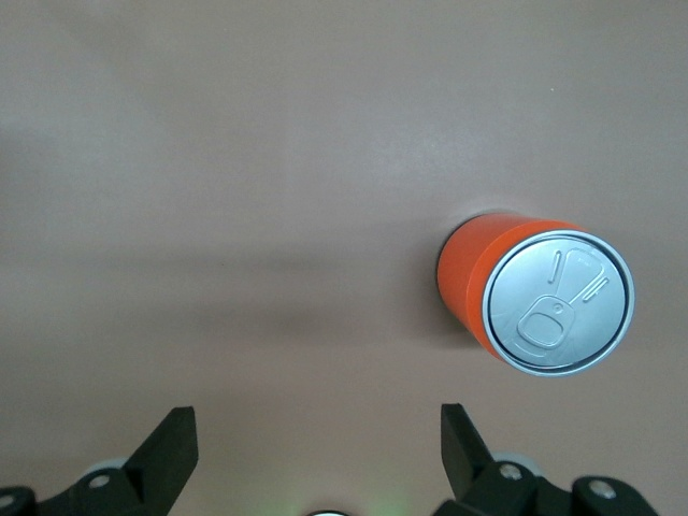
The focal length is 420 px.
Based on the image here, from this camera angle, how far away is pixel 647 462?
0.693 metres

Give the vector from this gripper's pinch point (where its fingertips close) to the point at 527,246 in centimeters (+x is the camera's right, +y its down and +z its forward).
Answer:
(19.8, -7.3, 26.7)

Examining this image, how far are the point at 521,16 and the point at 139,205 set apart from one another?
0.626 m

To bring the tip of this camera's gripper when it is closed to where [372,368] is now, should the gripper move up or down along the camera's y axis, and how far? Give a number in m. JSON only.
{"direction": "down", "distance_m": 0.117}

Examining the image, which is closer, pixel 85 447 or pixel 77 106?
pixel 77 106

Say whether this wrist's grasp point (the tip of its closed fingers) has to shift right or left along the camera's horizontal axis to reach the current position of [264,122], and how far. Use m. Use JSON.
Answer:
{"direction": "left", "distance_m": 0.110}

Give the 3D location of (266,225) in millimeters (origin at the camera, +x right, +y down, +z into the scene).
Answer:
(-124, -53, 640)

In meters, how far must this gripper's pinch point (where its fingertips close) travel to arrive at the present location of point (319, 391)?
0.548

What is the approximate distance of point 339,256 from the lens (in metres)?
0.646

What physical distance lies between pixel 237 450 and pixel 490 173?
0.616m

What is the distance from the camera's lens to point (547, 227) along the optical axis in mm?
441

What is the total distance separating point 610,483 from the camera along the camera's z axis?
0.317 feet

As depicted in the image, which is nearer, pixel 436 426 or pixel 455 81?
pixel 455 81

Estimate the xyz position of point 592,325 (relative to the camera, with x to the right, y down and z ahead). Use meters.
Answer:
(0.266, 0.071, 0.445)

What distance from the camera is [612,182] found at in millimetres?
614

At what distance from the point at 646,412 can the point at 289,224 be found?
2.156ft

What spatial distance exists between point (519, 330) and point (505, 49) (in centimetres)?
40.1

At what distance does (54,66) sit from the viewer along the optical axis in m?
0.607

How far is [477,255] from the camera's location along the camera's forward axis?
0.487 metres

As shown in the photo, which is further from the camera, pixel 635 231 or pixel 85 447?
pixel 85 447

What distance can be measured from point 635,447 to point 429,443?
0.344 meters

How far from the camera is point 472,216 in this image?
630 millimetres

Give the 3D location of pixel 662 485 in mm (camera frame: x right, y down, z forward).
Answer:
(535, 382, 700)

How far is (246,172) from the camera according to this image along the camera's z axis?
2.056 ft

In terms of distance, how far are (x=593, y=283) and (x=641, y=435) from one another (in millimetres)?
431
